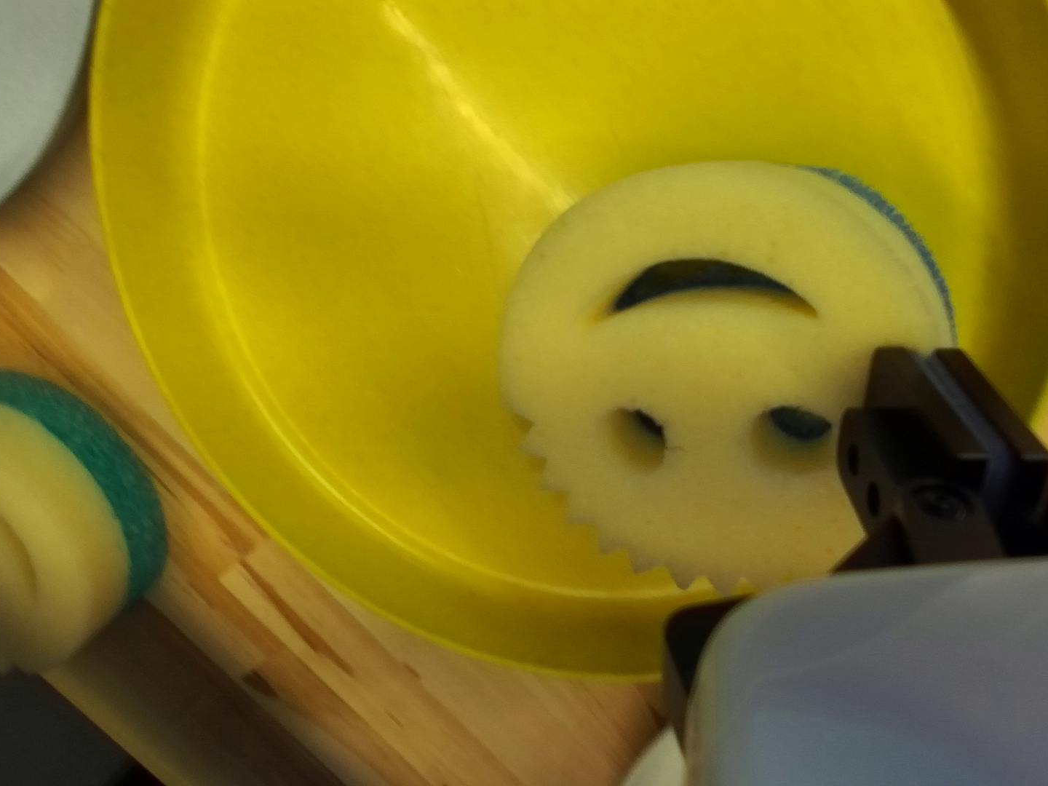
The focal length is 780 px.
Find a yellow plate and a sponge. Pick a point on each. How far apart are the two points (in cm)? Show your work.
Yellow plate: at (351, 143), depth ≈ 21.4 cm
Sponge: at (36, 522), depth ≈ 24.6 cm
Difference across the image ≈ 15.6 cm
Depth difference = 24.6 - 21.4 = 3.2 cm
Total distance = sqrt(difference across the image^2 + depth difference^2) = sqrt(15.6^2 + 3.2^2) = 15.9 cm
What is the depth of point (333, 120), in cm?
21.2
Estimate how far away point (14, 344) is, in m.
0.27
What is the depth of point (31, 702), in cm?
40.3
